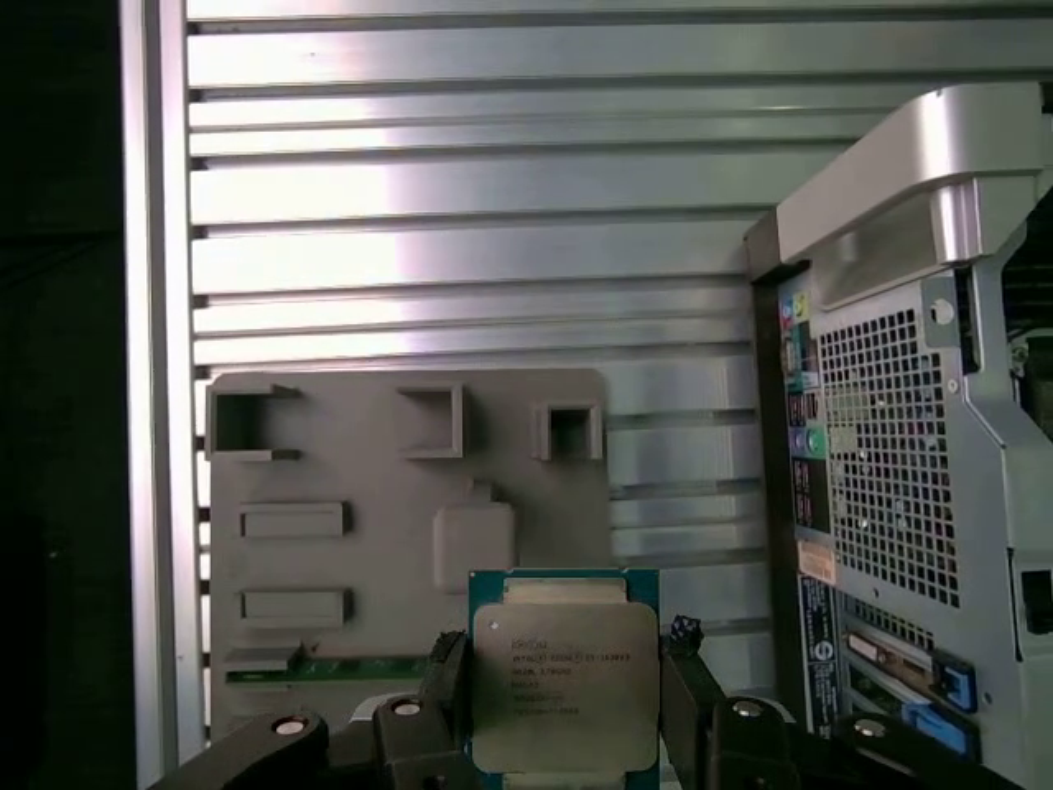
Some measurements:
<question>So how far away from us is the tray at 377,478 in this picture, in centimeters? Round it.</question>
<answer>It's roughly 36 cm from the lens.</answer>
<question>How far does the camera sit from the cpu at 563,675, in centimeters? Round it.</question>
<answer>Maybe 15 cm.</answer>
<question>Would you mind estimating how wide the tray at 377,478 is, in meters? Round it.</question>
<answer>The tray at 377,478: about 0.16 m.</answer>
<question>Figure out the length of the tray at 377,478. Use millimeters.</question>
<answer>Roughly 222 mm at its longest.</answer>
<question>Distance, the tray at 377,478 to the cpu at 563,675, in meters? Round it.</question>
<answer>That's roughly 0.23 m.</answer>
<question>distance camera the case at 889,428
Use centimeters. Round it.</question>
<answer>About 27 cm from the camera.</answer>
